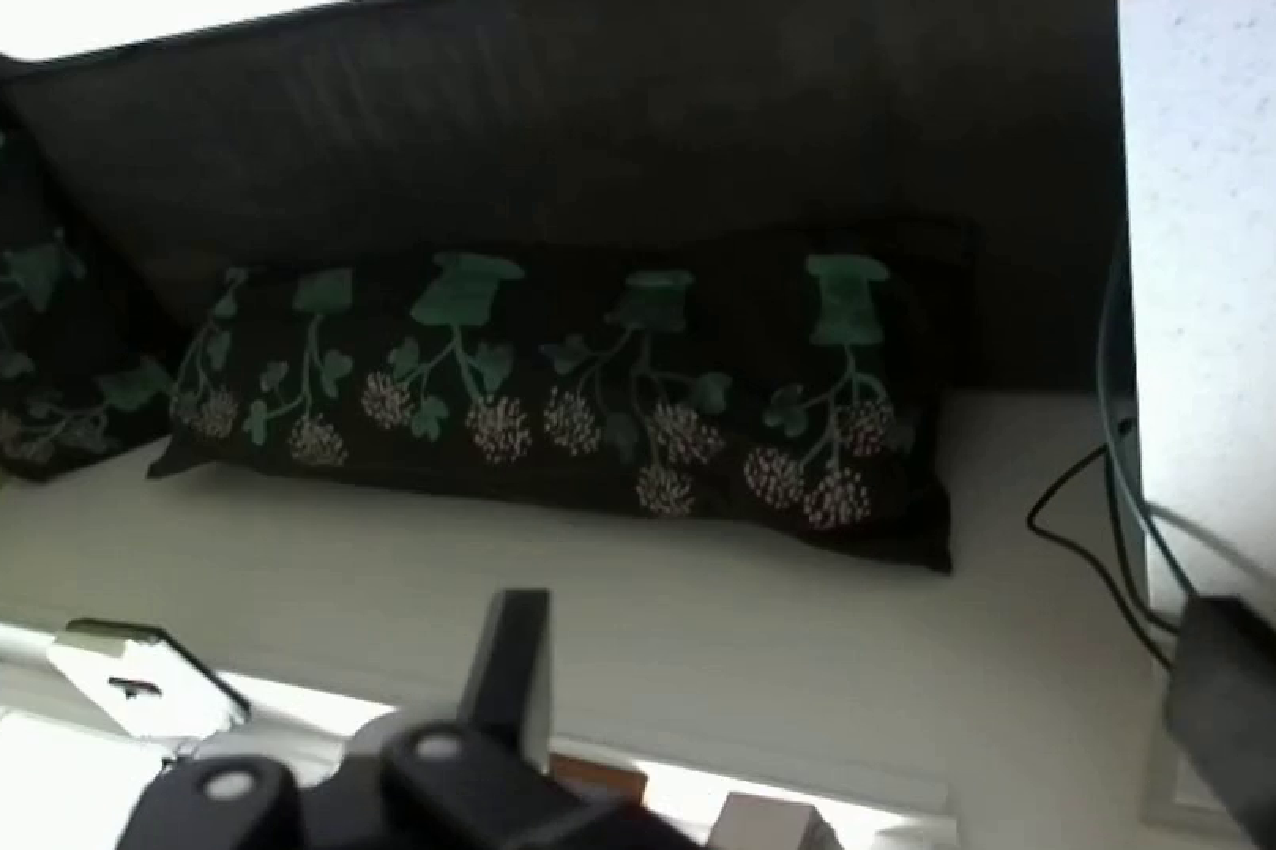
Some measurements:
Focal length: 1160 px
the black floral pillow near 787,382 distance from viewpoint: 45.3 in
